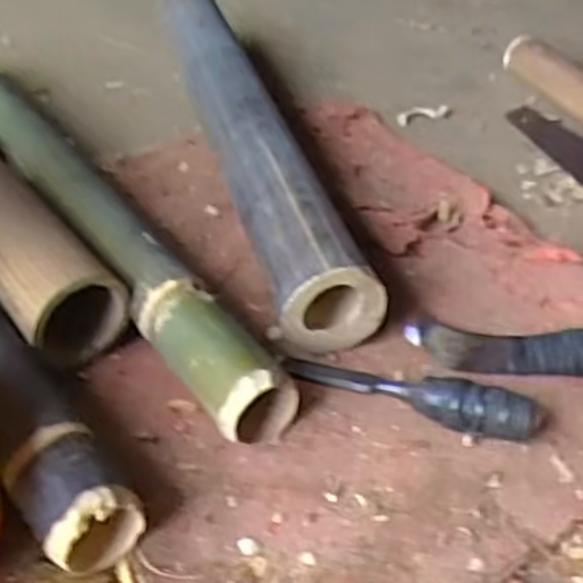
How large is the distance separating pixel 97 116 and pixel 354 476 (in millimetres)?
596

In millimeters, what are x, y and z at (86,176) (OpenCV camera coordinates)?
(-180, -101, 738)

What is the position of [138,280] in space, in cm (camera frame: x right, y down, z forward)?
(-11.6, -0.8, 63.2)

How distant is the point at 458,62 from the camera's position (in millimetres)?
1095

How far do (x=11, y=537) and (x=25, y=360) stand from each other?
0.116 metres

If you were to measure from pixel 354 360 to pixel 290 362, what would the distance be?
5.1 centimetres

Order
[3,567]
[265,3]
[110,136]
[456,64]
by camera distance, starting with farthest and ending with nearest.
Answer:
[265,3]
[456,64]
[110,136]
[3,567]

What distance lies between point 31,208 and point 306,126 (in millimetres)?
339

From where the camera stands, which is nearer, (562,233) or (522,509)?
(522,509)

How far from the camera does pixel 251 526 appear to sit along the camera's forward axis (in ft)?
1.786

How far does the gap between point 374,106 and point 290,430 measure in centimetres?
50.2

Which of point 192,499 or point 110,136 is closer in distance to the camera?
point 192,499

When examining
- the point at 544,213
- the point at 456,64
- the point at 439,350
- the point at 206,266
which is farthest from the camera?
the point at 456,64

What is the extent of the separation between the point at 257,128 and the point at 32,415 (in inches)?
14.13

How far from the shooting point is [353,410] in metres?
0.612

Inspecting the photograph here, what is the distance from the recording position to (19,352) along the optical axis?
57.5 centimetres

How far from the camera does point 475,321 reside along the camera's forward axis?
69.4cm

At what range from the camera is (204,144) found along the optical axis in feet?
2.894

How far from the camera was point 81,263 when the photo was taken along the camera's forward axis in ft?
2.038

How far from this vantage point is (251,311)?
69.1 centimetres

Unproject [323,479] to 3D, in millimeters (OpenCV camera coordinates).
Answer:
(22, 128, 570)

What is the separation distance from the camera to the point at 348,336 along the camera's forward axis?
64.8 centimetres

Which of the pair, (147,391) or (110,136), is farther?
(110,136)
